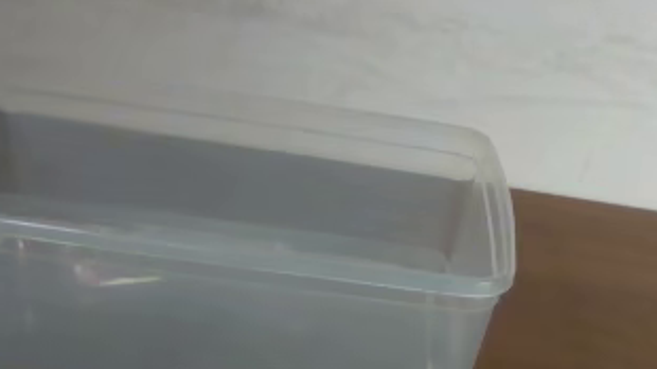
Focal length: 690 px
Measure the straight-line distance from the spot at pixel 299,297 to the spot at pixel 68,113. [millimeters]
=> 259 millimetres
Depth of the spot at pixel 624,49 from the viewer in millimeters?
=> 558 millimetres
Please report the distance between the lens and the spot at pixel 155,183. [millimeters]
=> 486 millimetres
